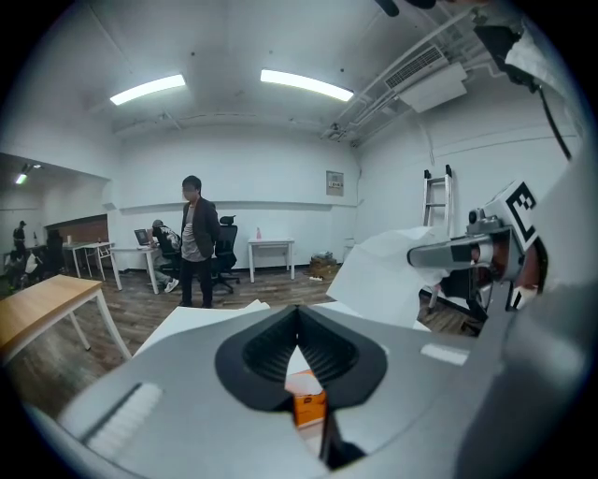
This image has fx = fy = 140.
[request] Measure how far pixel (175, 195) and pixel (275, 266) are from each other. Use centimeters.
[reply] 229.5cm
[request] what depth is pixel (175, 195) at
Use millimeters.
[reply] 2004mm
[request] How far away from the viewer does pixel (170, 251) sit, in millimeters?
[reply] 1664mm
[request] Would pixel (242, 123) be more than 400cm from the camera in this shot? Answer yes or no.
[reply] no
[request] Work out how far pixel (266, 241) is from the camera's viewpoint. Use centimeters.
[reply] 217.4cm
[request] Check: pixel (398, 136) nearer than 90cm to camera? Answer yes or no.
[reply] no
